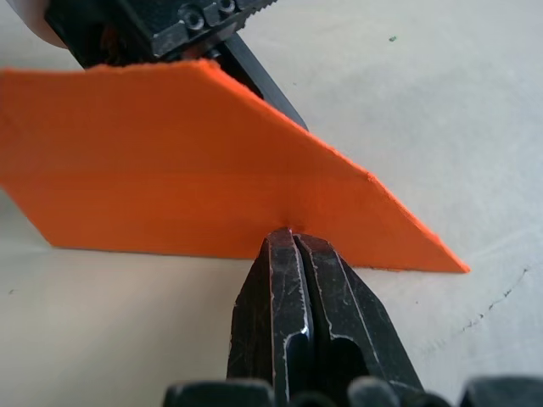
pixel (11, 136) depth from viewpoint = 8 cm
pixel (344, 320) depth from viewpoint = 6 cm
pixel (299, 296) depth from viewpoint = 6 cm
